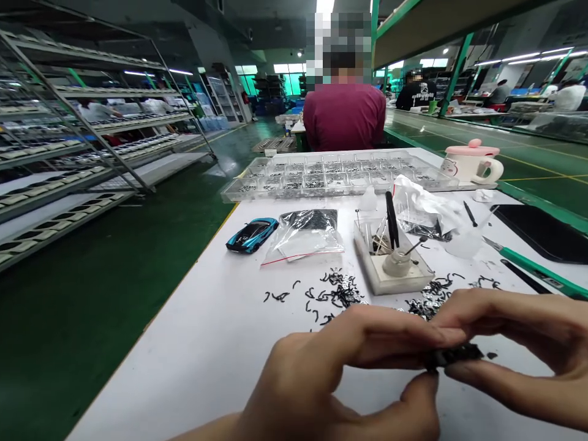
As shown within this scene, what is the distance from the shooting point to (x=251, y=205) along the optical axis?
450 mm

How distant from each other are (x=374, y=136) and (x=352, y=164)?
57.7cm

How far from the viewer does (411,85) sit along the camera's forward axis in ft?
6.850

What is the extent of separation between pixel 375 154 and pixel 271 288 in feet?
1.960

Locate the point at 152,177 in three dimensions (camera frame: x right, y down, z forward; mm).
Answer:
(-1393, -568, 2278)

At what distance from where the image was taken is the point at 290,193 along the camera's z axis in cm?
44.9

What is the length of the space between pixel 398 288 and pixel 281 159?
1.999 feet

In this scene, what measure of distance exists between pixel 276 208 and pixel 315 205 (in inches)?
3.23

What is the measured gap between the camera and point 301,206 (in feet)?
1.376

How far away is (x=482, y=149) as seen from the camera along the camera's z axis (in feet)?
1.176

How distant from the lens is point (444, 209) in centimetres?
26.7

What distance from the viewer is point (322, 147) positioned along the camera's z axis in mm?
1053

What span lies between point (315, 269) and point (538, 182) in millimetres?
635

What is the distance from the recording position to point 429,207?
0.268m

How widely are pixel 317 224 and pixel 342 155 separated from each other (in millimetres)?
423

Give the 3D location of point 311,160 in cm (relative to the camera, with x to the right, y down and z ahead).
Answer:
(5.7, -25.6, 63.1)

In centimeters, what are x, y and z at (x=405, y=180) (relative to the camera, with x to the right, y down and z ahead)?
(17.8, -8.4, 28.5)

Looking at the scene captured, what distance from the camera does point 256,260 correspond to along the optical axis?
296 mm
